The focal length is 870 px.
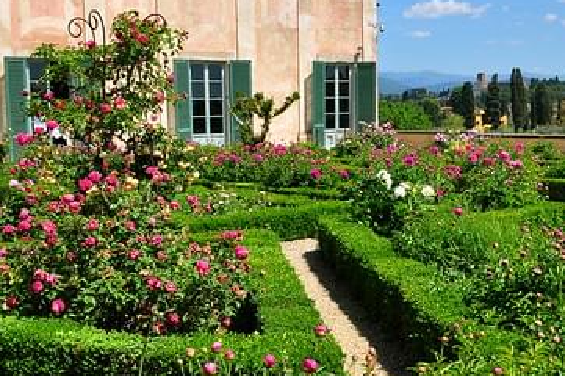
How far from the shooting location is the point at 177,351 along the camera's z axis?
187 inches

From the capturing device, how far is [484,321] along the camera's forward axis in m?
5.27

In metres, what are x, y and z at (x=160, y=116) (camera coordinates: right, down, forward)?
(-2.63, -1.53, 18.82)

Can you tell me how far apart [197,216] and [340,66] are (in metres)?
12.0

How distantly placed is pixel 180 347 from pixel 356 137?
48.6ft

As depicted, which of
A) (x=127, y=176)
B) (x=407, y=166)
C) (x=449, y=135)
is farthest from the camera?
(x=449, y=135)

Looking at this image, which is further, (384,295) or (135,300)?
(384,295)

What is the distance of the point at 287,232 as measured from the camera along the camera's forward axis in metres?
10.2

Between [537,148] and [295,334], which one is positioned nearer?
[295,334]

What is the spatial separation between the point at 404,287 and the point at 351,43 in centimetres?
1579

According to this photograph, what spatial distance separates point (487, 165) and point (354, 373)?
18.3 ft

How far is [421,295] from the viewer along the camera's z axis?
19.4 feet

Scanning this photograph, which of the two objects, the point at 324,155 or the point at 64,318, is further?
the point at 324,155

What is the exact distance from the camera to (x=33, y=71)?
677 inches

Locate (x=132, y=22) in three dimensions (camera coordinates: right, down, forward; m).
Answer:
(-1.55, -1.70, 9.04)

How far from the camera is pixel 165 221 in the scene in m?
6.39

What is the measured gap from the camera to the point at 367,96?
2146 cm

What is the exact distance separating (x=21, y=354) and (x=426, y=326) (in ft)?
8.25

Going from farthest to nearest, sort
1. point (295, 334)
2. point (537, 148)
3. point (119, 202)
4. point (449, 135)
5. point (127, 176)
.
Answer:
1. point (537, 148)
2. point (449, 135)
3. point (127, 176)
4. point (119, 202)
5. point (295, 334)

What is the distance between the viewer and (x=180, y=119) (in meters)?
18.8

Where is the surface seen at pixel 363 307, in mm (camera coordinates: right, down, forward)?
(691, 1016, 7333)

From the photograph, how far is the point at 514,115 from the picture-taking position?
63.2 meters

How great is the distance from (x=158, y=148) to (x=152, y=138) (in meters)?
0.12
